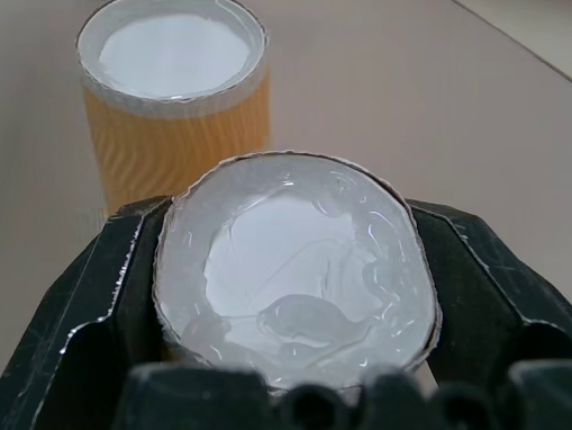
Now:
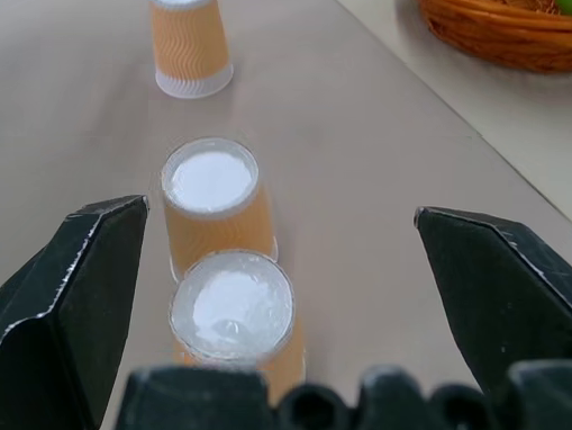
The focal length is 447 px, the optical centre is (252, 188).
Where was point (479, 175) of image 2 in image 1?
[513, 76]
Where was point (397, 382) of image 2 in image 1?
on the gripper
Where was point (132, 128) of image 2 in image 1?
[27, 38]
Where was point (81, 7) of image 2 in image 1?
out of view
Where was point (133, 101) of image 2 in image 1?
[26, 4]
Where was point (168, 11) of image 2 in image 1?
out of view
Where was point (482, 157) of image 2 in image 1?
[510, 56]
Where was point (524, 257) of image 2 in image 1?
on the gripper
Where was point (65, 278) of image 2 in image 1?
on the gripper
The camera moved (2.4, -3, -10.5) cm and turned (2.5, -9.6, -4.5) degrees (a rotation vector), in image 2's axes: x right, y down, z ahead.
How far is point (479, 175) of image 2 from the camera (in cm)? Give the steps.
In image 1: (513, 76)
Lens distortion: small
Without the rotation = (513, 76) rotated by (-2.5, 9.6, 4.5) degrees = (631, 110)
Disparity in x = 631 - 479 = 152 px
Pixels from centre = 631 - 252 = 379 px
Depth = (focal length * move right - pixels from centre * move ahead) / disparity = (447 * 2.4 - 379 * (-10.5)) / 152 = (1072.8 - (-3979.5)) / 152 = 5052.3 / 152 = 33.2 cm
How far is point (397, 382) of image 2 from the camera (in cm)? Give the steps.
In image 1: it moves with the camera, so can't triangulate
Estimated depth ≈ 5.2 cm
